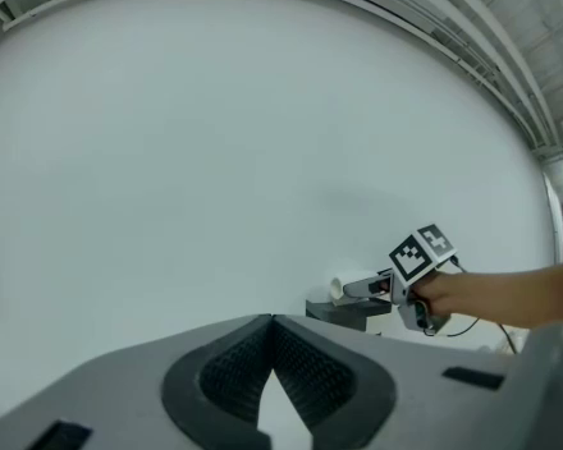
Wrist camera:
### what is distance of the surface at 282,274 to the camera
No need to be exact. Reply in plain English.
In camera coordinates, the surface at 282,274 has a depth of 406 mm.

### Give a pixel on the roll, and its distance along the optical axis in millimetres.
335,288, 401 mm

